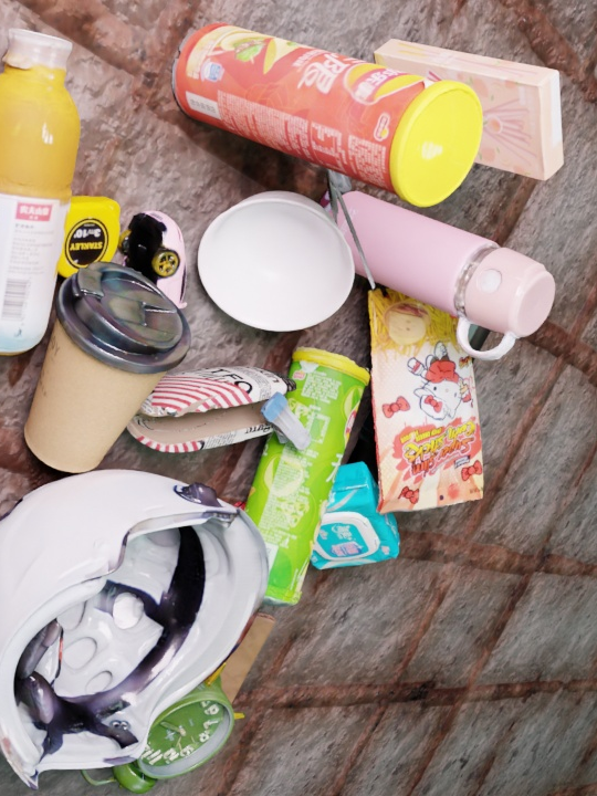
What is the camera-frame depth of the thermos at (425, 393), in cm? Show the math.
Opposite edges: (423, 304), (423, 507)
Actual size across the line of sight ~ 20.3 cm
Apparent size = 507 - 304 = 203 px
Focal length ~ 1010 px
Depth = focal length * actual size / apparent size = 1010 * 20.3 / 203 = 101.0 cm
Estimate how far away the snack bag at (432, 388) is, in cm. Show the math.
Opposite edges: (402, 294), (418, 510)
Actual size across the line of sight ~ 20.1 cm
Apparent size = sqrt((418 - 402)**2 + (510 - 294)**2) = 217 px
Depth = focal length * actual size / apparent size = 1010 * 20.1 / 217 = 93.6 cm
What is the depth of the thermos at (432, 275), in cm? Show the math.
Opposite edges: (335, 218), (551, 309)
Actual size across the line of sight ~ 19.1 cm
Apparent size = sqrt((551 - 335)**2 + (309 - 218)**2) = 234 px
Depth = focal length * actual size / apparent size = 1010 * 19.1 / 234 = 82.4 cm
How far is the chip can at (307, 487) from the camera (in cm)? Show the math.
Opposite edges: (343, 355), (264, 602)
Actual size across the line of sight ~ 22.6 cm
Apparent size = sqrt((343 - 264)**2 + (602 - 355)**2) = 259 px
Depth = focal length * actual size / apparent size = 1010 * 22.6 / 259 = 88.1 cm
